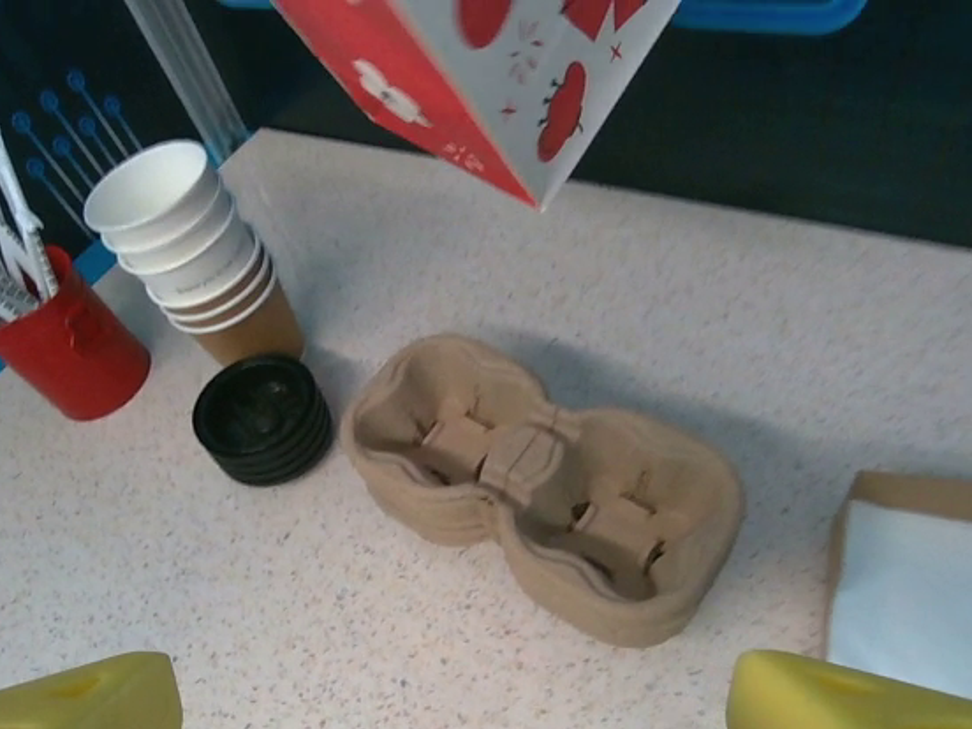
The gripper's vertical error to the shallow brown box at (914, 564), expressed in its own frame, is 0.143 metres down.
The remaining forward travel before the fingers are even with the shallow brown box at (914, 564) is 0.214 metres.
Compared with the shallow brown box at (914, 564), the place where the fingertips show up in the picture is lower.
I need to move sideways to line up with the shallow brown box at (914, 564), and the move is 0.239 metres right.
